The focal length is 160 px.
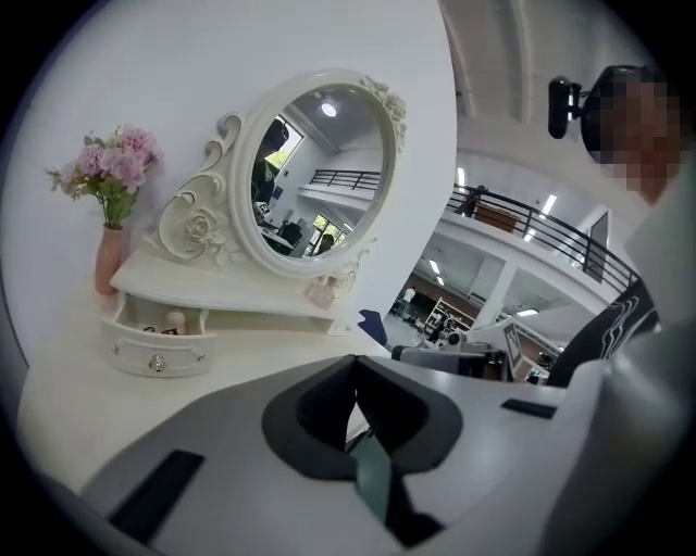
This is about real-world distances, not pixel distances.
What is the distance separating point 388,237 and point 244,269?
631 mm

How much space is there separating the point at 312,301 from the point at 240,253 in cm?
26.8

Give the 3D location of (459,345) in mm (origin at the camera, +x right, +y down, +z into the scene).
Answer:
(145, 92, 186)

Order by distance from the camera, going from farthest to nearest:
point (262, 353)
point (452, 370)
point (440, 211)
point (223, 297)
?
point (440, 211) > point (262, 353) > point (223, 297) > point (452, 370)

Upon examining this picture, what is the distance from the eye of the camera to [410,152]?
1.869 feet

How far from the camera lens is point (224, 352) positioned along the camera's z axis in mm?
262

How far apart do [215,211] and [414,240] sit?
1.07 metres

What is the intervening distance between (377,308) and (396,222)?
631 millimetres

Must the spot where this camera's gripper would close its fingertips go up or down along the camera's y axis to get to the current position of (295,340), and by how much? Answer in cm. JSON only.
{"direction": "down", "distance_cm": 12.8}

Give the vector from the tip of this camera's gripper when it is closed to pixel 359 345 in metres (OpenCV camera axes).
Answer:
(0.027, 0.221, 0.516)

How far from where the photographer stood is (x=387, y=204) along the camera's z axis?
2.044 ft

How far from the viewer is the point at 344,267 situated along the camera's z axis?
635mm

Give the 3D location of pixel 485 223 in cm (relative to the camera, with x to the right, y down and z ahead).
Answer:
(258.0, -103.8, 254.7)

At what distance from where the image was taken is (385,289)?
1074 millimetres

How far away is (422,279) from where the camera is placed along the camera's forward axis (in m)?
4.76

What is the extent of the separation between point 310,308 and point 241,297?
20.3cm

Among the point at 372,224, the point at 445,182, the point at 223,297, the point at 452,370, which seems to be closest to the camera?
the point at 452,370

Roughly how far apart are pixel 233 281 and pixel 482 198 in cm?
430.5

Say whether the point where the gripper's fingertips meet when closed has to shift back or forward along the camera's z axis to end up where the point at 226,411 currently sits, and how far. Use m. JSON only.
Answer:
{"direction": "back", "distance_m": 0.068}

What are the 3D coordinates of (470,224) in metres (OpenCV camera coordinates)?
(2.166, -0.963, 2.523)

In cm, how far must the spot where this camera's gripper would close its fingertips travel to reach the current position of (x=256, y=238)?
36.4

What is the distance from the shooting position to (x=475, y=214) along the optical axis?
2717 mm

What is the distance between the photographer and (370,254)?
723 millimetres

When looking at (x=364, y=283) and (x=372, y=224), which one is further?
(x=364, y=283)

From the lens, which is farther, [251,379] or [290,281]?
[290,281]

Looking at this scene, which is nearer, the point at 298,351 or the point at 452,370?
the point at 452,370

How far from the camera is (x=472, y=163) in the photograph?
3282 mm
